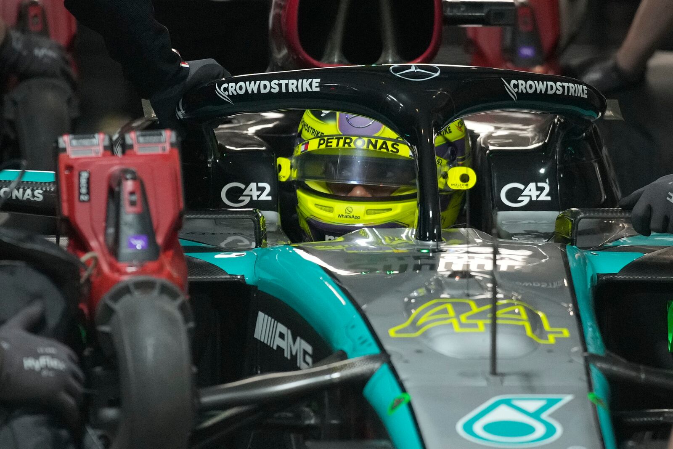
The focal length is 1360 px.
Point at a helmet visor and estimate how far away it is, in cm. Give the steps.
Position in the image: (356, 168)
Edges: (292, 164), (415, 171)
Apparent size = sqrt((415 - 292)**2 + (171 - 164)**2) = 123 px
Real size ~ 20.6 cm
Depth = focal length * real size / apparent size = 1360 * 20.6 / 123 = 227.8 cm
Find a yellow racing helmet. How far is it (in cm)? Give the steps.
Position in the image: (363, 175)
Edges: (279, 176), (468, 164)
Apparent size = sqrt((468 - 279)**2 + (176 - 164)**2) = 189 px
Real size ~ 32.3 cm
Depth = focal length * real size / apparent size = 1360 * 32.3 / 189 = 232.4 cm
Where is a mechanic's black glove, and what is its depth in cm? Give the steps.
Position in the image: (178, 91)
Edges: (157, 115), (217, 61)
Apparent size = sqrt((217 - 157)**2 + (115 - 61)**2) = 81 px
Real size ~ 13.7 cm
Depth = focal length * real size / apparent size = 1360 * 13.7 / 81 = 230.0 cm
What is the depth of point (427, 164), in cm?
198.0
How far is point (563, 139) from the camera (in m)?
2.43
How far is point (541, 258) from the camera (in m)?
1.87
